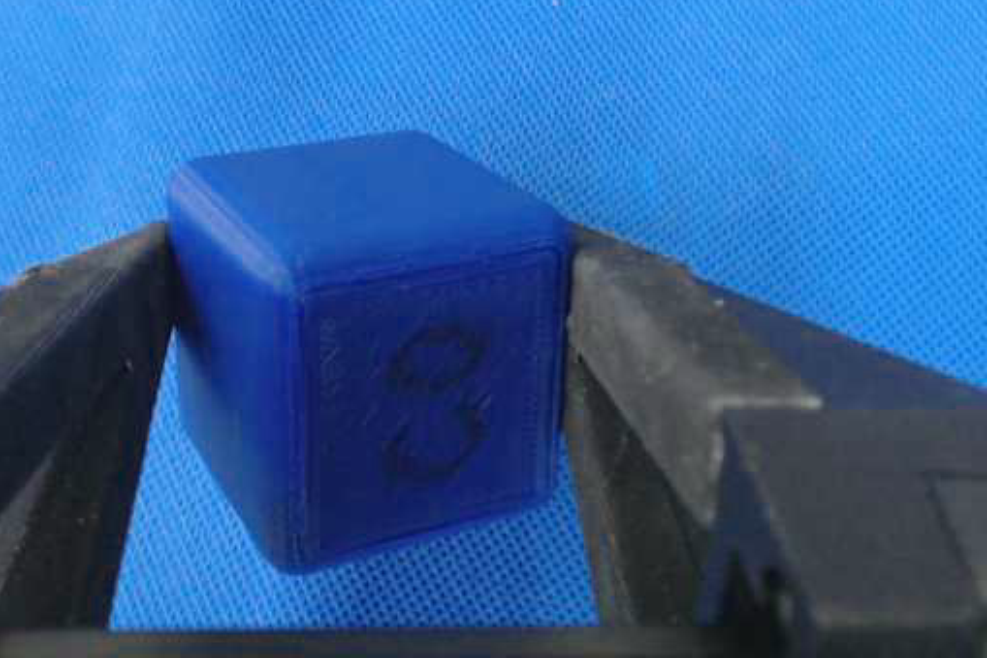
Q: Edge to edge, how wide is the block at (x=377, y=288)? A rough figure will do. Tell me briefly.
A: The block at (x=377, y=288) measures 5 cm across.
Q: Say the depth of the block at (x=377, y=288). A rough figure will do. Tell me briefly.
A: Looking through the camera, the block at (x=377, y=288) is about 12 cm away.
